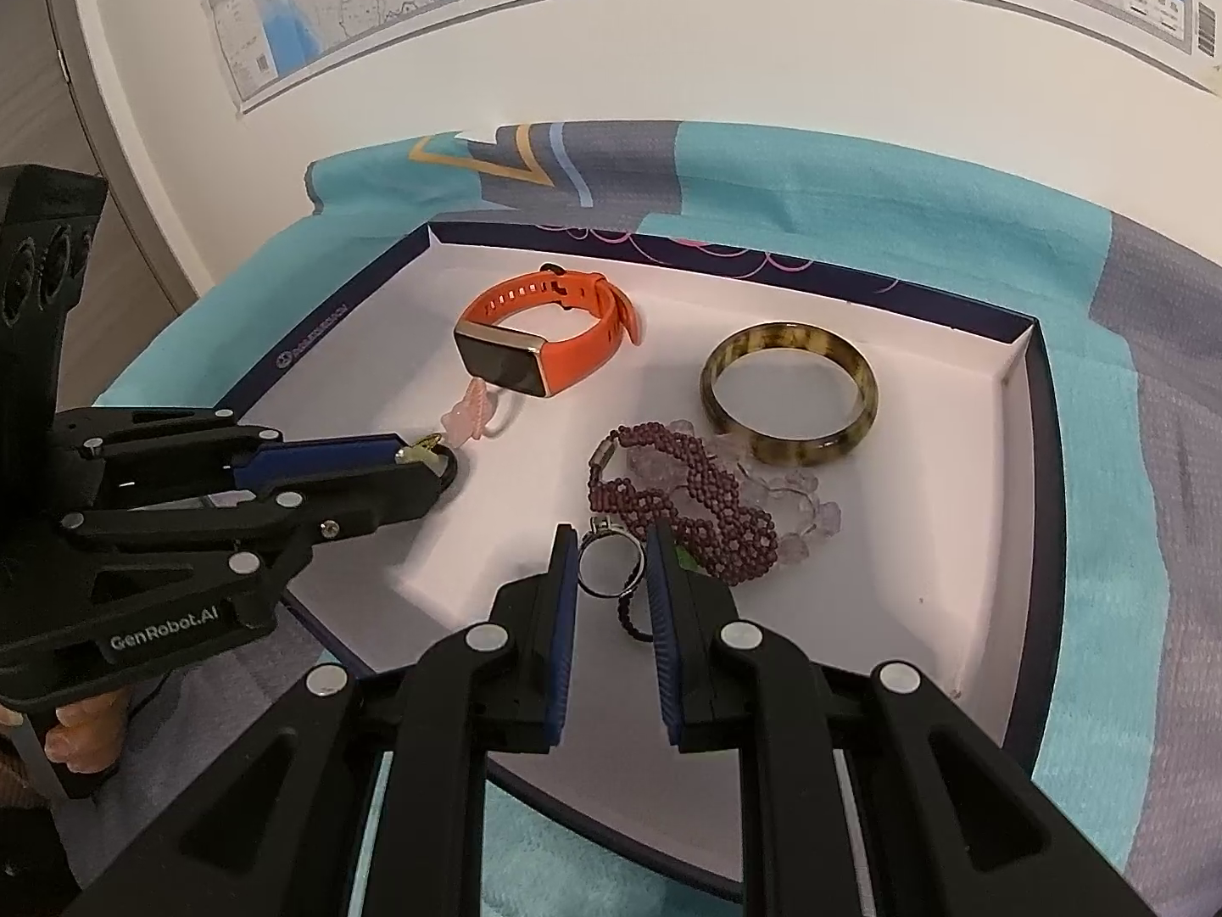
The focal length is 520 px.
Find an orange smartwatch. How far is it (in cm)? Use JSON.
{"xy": [522, 362], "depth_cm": 18.3}
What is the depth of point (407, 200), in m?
0.41
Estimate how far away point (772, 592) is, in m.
0.13
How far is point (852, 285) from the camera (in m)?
0.17
